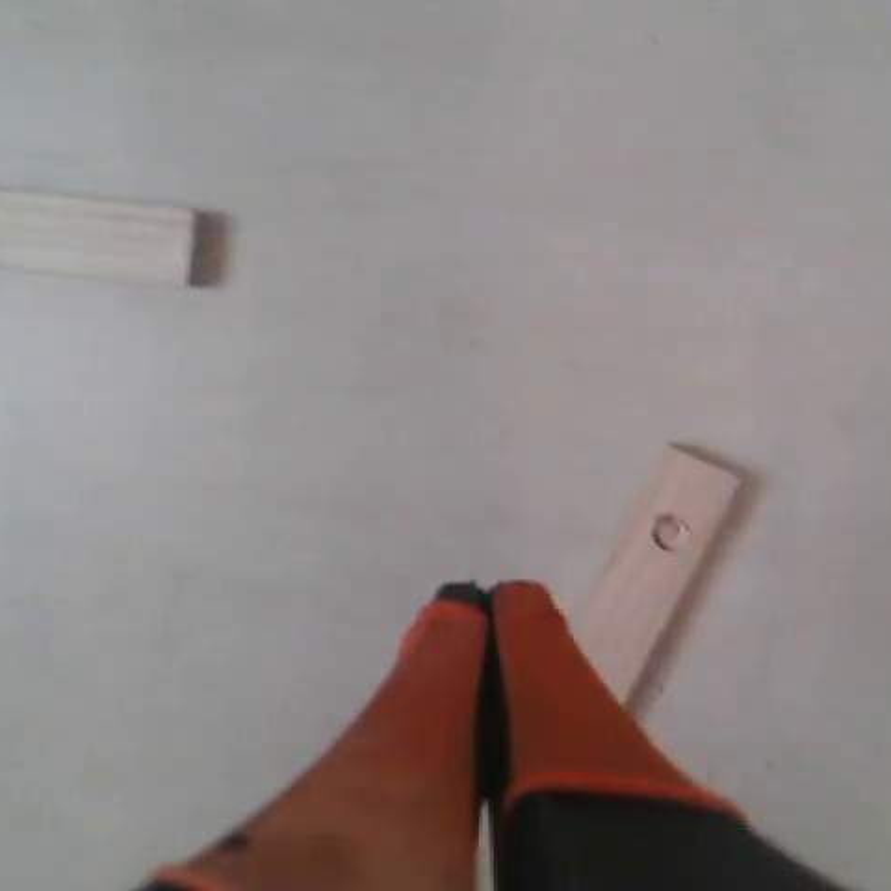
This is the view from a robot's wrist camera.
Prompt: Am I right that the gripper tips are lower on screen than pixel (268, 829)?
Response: No.

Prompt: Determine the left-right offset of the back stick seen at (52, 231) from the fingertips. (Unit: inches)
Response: Left 4.0 in.

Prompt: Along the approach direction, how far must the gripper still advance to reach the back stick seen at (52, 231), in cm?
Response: 11.3 cm.

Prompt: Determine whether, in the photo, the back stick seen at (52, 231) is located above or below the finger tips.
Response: Above.

